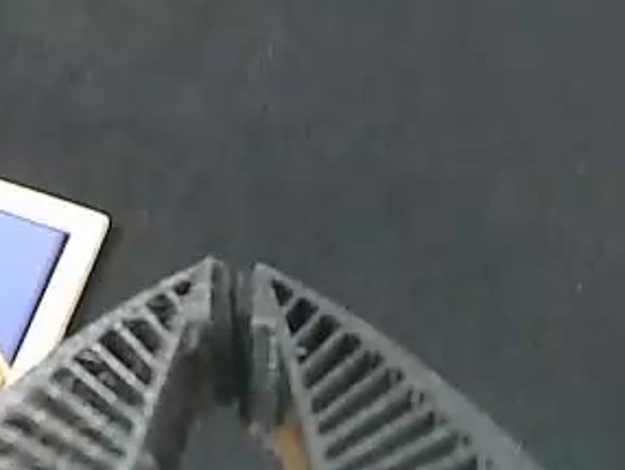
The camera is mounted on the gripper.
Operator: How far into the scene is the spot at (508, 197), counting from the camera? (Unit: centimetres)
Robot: 36.9 cm
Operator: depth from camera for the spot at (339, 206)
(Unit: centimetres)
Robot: 36.1 cm
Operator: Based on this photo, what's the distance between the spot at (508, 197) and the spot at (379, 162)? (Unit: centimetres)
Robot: 4.9 cm
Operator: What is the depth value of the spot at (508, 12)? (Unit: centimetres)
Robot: 38.7 cm
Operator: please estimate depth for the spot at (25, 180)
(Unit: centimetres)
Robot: 35.3 cm
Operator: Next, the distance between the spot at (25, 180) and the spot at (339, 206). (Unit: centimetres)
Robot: 11.3 cm
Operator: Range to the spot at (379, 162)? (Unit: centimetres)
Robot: 36.7 cm
